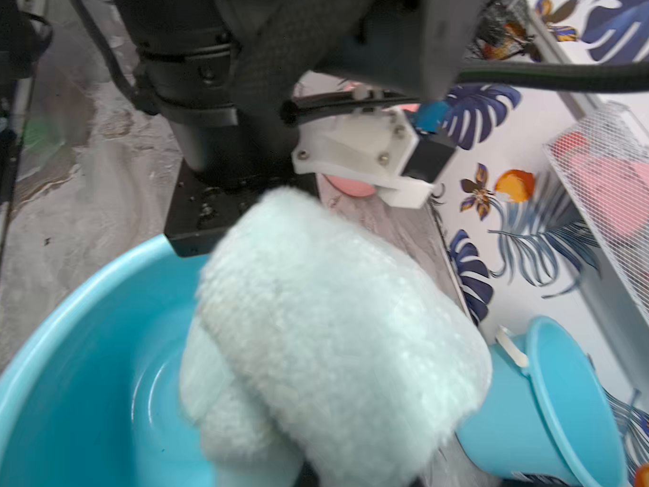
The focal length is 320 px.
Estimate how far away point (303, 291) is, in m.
0.073
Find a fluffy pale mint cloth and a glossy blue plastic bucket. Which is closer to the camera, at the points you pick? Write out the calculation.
Fluffy pale mint cloth: at (334, 353), depth ≈ 6.8 cm
Glossy blue plastic bucket: at (542, 434), depth ≈ 40.2 cm
Depths: 6.8 < 40.2
Answer: fluffy pale mint cloth
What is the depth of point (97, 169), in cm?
37.1
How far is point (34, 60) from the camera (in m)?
0.297
